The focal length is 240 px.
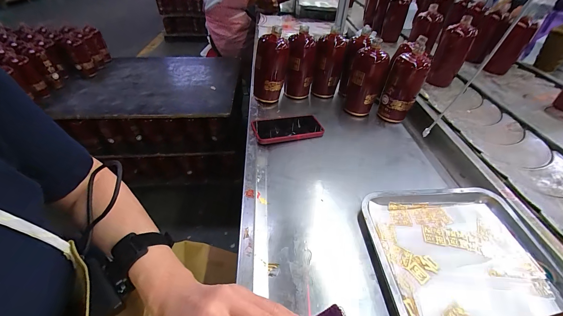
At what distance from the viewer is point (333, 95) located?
2.506 feet

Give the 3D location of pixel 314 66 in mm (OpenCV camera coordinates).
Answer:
(97, -266, 700)

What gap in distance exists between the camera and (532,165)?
1.687 ft

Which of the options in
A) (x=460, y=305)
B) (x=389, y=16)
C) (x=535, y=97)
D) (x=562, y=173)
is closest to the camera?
(x=460, y=305)

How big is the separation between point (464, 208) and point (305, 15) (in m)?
1.366

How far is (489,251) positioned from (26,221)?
56.2 cm

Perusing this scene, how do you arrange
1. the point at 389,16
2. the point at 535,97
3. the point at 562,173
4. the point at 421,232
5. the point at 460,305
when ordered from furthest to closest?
the point at 389,16 → the point at 535,97 → the point at 562,173 → the point at 421,232 → the point at 460,305

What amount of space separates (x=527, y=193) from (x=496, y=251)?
17.6 cm

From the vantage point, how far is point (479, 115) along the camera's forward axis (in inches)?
26.09

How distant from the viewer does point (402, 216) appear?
1.385 ft

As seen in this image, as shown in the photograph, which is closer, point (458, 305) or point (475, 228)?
point (458, 305)

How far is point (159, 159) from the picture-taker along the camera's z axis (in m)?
1.186

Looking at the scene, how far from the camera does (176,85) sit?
47.53 inches

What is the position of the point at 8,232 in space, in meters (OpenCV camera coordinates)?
(-0.198, 0.054, 0.175)

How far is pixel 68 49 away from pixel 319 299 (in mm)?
1501

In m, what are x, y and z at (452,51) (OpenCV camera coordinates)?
(0.544, -0.340, 0.765)

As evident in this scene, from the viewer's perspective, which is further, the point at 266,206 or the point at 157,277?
the point at 266,206

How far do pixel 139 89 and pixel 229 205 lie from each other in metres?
0.681

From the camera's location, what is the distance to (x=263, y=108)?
26.79 inches

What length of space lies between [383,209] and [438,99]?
0.517 meters

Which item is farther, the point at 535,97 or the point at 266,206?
the point at 535,97

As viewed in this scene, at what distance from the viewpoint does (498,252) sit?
37.4 centimetres

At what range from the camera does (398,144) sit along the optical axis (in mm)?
595
